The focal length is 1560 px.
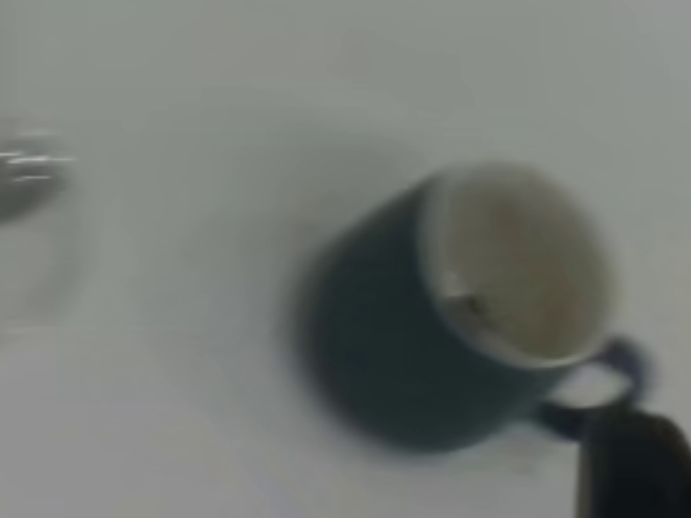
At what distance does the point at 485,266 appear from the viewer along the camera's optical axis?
0.571m

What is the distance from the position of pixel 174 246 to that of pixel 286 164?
0.065m

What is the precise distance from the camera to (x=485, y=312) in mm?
573

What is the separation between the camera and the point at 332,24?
648 mm

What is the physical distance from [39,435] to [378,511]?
12.6cm

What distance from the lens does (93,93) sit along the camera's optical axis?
1.878 ft

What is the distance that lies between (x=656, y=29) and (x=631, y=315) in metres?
0.167

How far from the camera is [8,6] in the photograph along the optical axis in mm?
571

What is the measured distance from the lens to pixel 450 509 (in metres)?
0.575

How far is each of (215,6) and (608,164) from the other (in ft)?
0.639

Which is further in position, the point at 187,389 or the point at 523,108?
the point at 523,108

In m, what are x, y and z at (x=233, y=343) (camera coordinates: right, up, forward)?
(-0.040, -0.030, 0.557)

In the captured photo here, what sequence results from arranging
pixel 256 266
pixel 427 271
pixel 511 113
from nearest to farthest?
pixel 427 271
pixel 256 266
pixel 511 113

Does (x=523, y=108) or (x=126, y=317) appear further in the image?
(x=523, y=108)

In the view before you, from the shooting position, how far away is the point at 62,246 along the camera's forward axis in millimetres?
539

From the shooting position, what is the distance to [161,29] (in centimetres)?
60.2

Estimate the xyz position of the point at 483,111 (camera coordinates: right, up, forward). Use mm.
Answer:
(59, 64, 670)

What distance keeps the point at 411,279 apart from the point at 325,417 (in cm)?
8.4

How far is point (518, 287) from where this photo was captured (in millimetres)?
563

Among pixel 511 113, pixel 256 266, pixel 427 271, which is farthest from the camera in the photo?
pixel 511 113

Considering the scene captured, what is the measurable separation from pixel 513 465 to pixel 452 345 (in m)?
0.112

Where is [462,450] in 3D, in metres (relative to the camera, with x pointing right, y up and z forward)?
(0.044, -0.071, 0.587)

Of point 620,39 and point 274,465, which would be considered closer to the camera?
point 274,465
